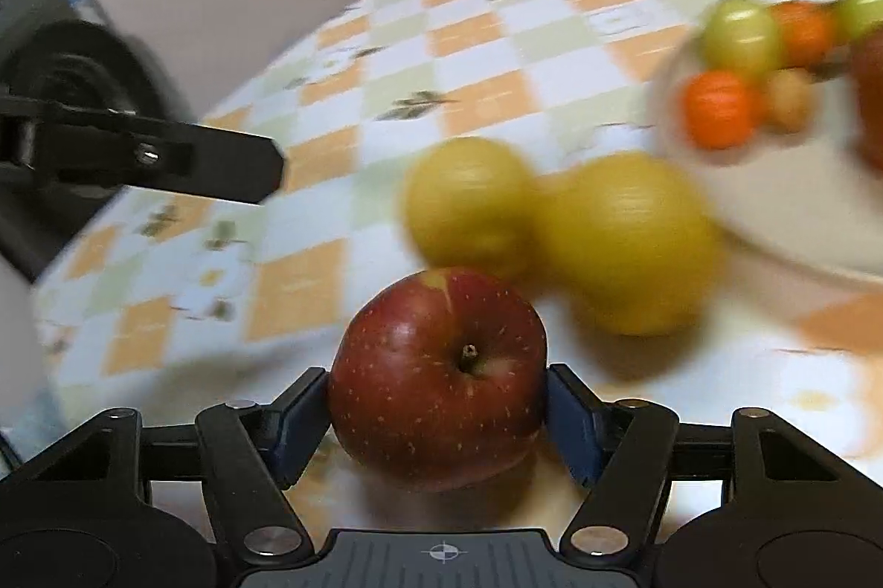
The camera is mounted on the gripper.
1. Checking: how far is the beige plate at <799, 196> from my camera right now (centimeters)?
18.7 cm
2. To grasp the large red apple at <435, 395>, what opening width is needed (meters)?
0.052 m
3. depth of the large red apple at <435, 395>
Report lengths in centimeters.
12.1 cm
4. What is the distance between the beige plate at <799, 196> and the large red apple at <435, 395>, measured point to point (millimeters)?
167 mm
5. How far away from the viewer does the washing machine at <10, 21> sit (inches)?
32.1 in
